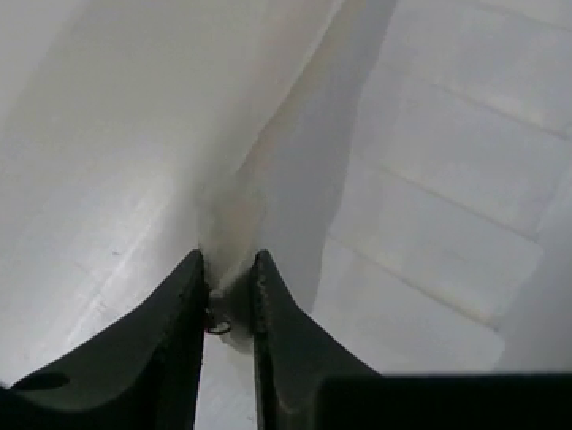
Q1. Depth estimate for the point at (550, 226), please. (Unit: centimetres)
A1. Roughly 38 cm

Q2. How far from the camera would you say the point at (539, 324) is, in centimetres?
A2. Roughly 38 cm

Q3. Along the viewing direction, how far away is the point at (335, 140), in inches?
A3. Roughly 14 in

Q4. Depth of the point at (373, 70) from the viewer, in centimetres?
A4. Roughly 36 cm

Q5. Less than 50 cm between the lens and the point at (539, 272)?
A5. Yep

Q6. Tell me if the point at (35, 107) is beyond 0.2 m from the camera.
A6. Yep

